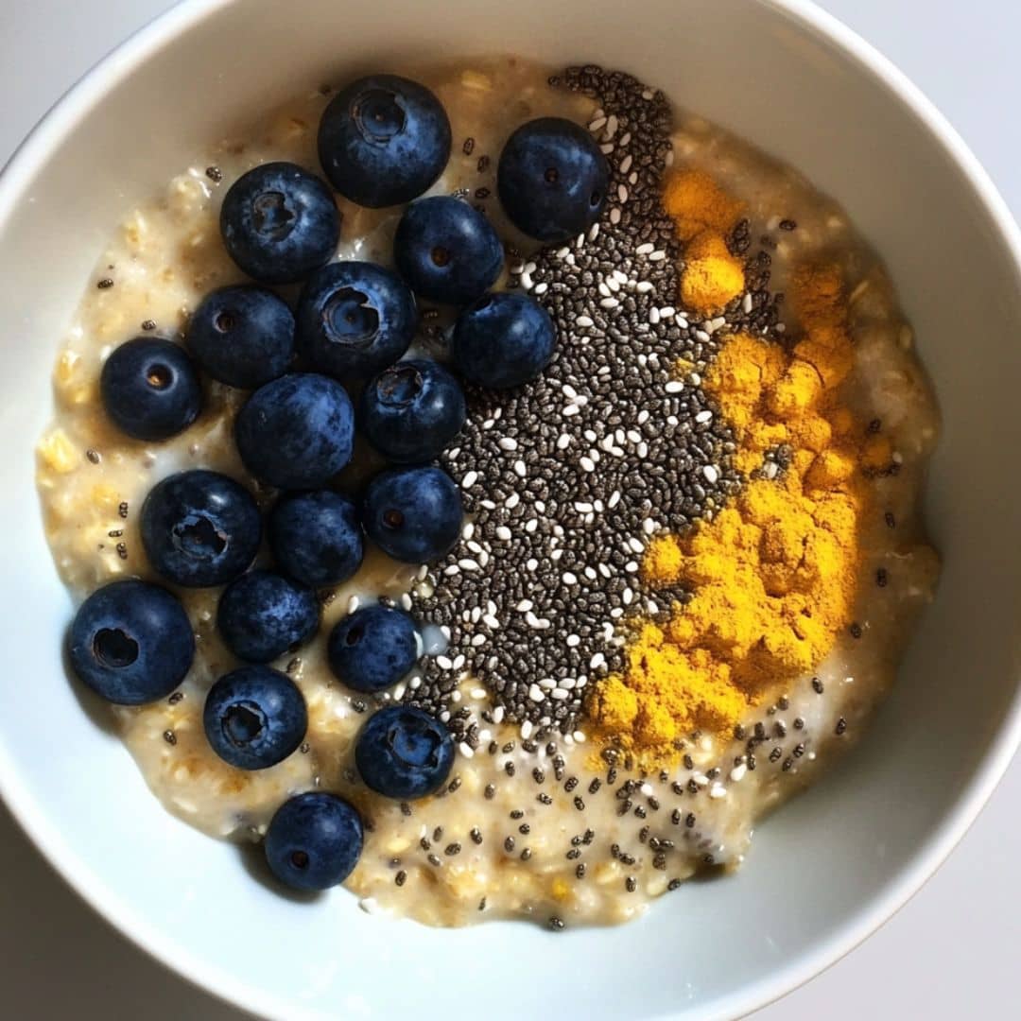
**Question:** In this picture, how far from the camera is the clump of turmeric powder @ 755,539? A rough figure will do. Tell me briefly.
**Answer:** Maybe 218 millimetres.

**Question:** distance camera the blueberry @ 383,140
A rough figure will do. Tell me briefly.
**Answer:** About 207 millimetres from the camera.

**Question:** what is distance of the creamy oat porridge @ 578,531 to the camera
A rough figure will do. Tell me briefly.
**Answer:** Somewhere near 224 millimetres.

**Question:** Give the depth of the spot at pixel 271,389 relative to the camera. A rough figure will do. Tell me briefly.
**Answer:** 210 millimetres or so.

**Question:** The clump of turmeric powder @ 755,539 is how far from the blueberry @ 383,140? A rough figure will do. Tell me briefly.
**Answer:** Approximately 68 millimetres.

